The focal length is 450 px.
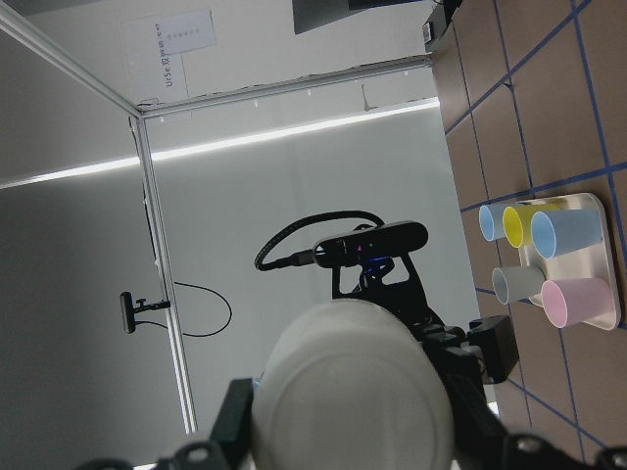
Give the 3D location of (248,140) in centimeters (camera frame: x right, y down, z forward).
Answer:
(-36.7, -47.5, 234.9)

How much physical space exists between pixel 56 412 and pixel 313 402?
2766 mm

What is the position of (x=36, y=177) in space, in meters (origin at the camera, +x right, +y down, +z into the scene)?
(-1.492, -0.288, 2.386)

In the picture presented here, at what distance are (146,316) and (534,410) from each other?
1.15m

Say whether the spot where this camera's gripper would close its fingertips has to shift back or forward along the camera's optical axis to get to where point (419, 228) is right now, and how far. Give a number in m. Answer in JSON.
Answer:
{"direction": "forward", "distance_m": 0.177}

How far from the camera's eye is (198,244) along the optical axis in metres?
2.35

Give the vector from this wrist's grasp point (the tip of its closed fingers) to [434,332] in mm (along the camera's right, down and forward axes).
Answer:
(56, -2, 101)

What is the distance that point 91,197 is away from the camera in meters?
2.37

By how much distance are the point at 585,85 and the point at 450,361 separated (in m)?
0.64

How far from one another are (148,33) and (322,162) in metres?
1.23

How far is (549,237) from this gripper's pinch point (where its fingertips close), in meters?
0.65

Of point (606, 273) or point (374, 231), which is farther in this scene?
point (606, 273)

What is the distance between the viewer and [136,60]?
2.50 meters

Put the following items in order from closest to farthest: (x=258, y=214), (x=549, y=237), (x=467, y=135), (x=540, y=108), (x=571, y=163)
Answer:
(x=549, y=237)
(x=571, y=163)
(x=540, y=108)
(x=467, y=135)
(x=258, y=214)

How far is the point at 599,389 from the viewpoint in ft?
2.61

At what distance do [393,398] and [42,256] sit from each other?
2691mm

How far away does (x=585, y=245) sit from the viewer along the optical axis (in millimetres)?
704

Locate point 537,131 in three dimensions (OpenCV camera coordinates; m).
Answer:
(0.407, -0.188, 0.844)

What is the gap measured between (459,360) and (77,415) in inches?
104.97

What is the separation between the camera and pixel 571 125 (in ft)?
2.40

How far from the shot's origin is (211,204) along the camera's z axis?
7.702 ft

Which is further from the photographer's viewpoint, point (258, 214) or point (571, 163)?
point (258, 214)

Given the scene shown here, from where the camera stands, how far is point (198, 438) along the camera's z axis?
0.373ft

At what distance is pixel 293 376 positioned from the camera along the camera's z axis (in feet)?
0.42

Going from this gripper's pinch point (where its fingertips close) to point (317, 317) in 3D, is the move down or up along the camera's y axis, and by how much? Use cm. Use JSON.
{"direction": "up", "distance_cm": 3.1}

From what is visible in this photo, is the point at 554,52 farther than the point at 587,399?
No

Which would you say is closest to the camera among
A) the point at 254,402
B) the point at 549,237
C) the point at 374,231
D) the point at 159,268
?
the point at 254,402
